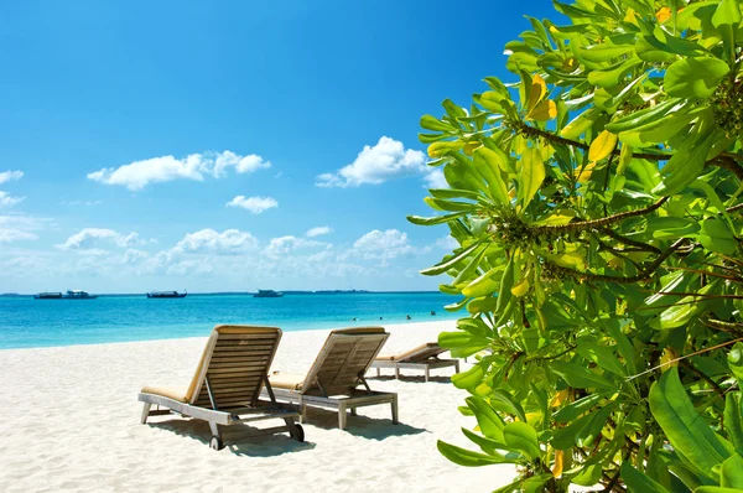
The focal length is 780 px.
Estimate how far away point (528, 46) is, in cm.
251.5
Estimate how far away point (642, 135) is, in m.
2.134
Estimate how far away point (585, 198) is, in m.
2.450
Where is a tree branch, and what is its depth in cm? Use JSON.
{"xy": [617, 279], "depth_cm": 232.2}
